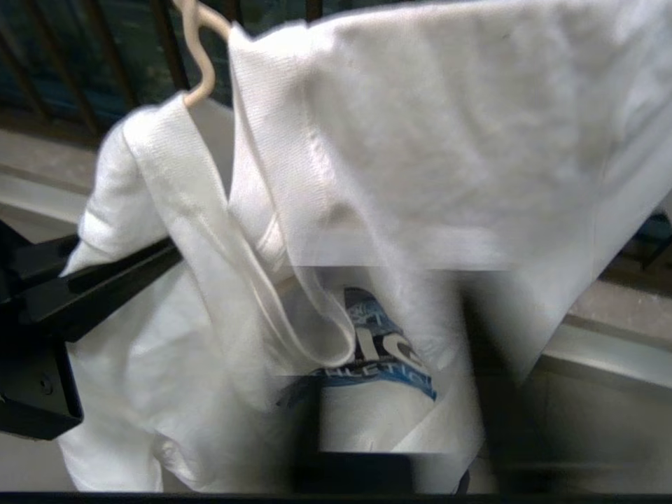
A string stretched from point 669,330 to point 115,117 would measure 120.8 cm.
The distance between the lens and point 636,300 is 82.0 cm.
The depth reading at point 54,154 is 108.7 cm.
